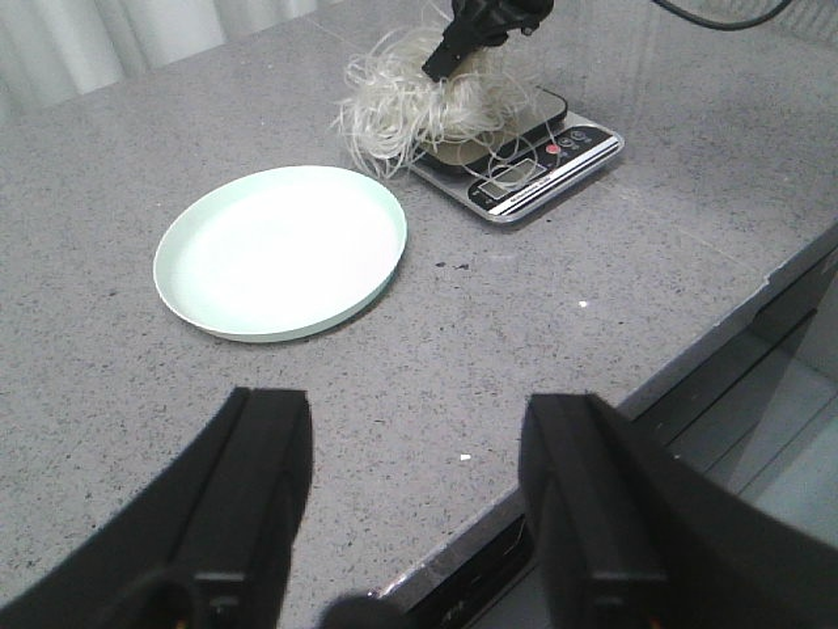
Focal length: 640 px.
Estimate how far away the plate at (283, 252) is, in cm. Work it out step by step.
True span: about 18.0 cm
Opposite edges: (156, 286), (405, 223)
Span in the image = sqrt((405 - 156)^2 + (286 - 223)^2) = 257 px
Depth = focal length * true span / span in the image = 640 * 18.0 / 257 = 44.8 cm
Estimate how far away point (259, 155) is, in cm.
59.4
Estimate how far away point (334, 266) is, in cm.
46.9
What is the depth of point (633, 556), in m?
0.08
